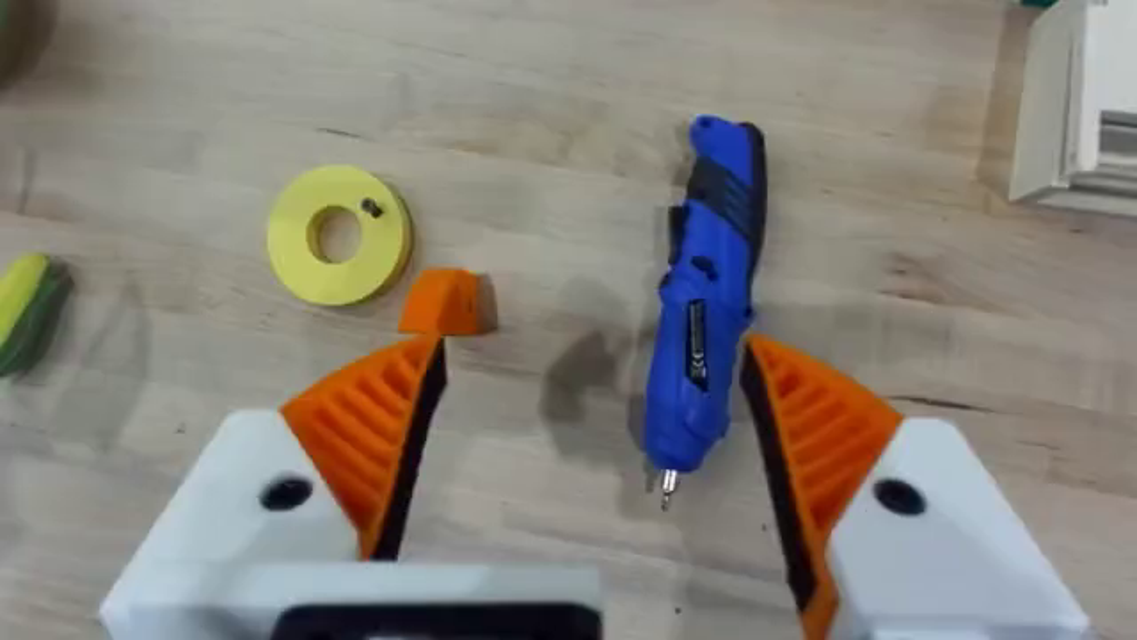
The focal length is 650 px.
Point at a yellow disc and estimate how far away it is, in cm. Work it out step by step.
Location: (333, 187)
Opposite edges: (269, 235), (411, 235)
Apparent span = 411 - 269 = 142 px
Physical span ≈ 9.1 cm
Depth = focal length * physical span / apparent span = 650 * 9.1 / 142 = 41.7 cm
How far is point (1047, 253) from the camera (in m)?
0.383
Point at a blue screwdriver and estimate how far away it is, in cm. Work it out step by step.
Location: (716, 223)
Opposite edges: (685, 472), (728, 121)
Apparent span = sqrt((728 - 685)^2 + (472 - 121)^2) = 354 px
Physical span ≈ 19.9 cm
Depth = focal length * physical span / apparent span = 650 * 19.9 / 354 = 36.5 cm
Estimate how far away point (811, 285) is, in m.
0.394
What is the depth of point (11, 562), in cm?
43.0
